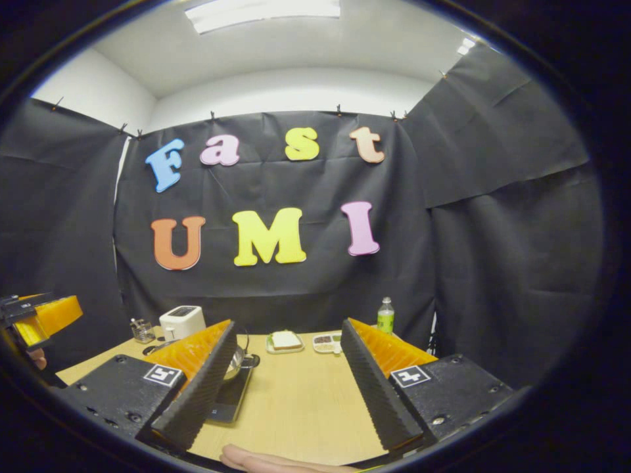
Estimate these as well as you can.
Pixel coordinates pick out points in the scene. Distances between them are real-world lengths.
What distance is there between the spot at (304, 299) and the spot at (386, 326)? 0.461 metres.
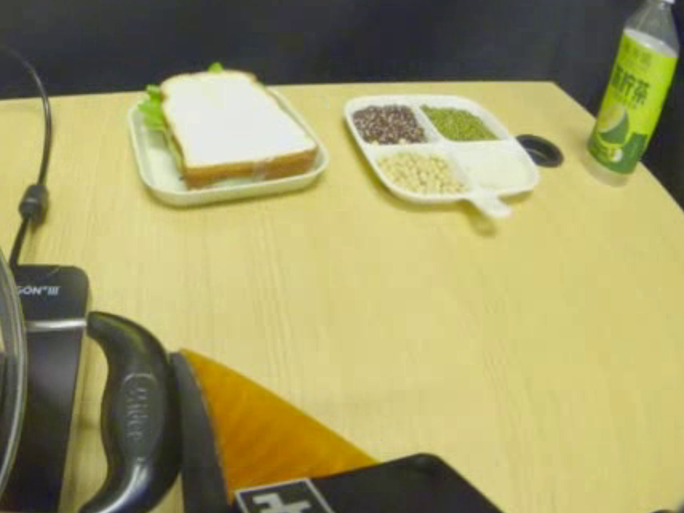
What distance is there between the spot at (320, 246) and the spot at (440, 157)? 0.160 metres.
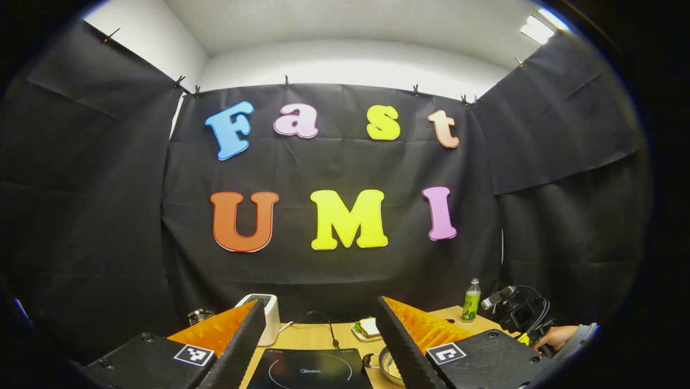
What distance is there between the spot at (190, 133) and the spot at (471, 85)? 2.034 metres.
